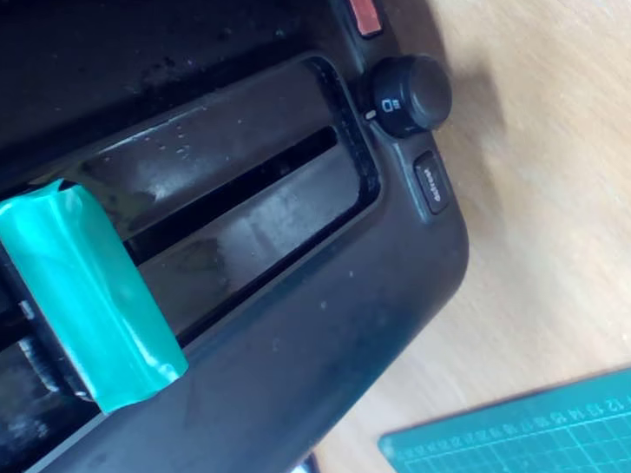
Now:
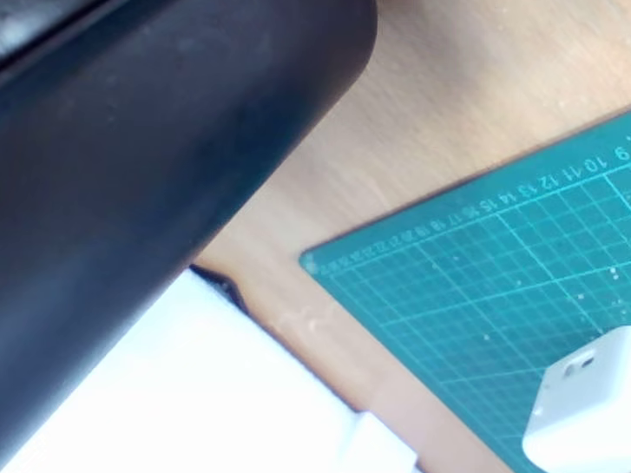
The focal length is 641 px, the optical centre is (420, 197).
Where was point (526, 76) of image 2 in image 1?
[593, 310]
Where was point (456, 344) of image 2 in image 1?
out of view
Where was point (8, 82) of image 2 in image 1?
[218, 330]
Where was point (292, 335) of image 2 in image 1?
out of view
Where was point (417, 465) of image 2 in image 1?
out of view
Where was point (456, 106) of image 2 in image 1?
[531, 325]
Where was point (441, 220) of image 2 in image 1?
[513, 425]
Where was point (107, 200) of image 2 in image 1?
[261, 413]
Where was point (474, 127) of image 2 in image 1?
[547, 345]
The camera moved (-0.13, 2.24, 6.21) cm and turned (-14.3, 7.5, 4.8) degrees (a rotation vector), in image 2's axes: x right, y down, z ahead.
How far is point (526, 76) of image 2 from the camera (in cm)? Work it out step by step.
Same point in image 1: (593, 310)
Lens distortion: small
With the camera's turn undone = (593, 310) rotated by (14.3, -7.5, -4.8) degrees = (506, 137)
Disparity in y = 137 - 76 = 61 px
Pixels from centre = 137 - 197 = -60 px
Depth = (focal length * move down - pixels from centre * move ahead) / disparity = (641 * 2.24 - (-60) * 6.21) / 61 = (1435.84 - (-372.6)) / 61 = 1808.44 / 61 = 29.6 cm
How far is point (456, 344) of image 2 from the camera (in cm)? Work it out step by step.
Same point in image 1: out of view, so can't triangulate
Depth ~ 49.2 cm
